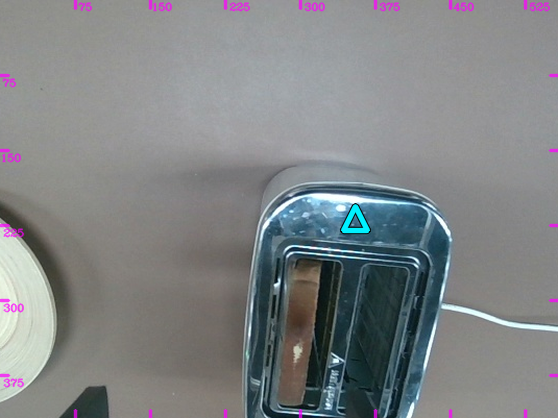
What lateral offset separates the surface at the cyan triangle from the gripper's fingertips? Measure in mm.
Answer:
I'd say 84 millimetres to the right.
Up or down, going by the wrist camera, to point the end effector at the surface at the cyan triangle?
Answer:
Go up to aim at the surface at the cyan triangle.
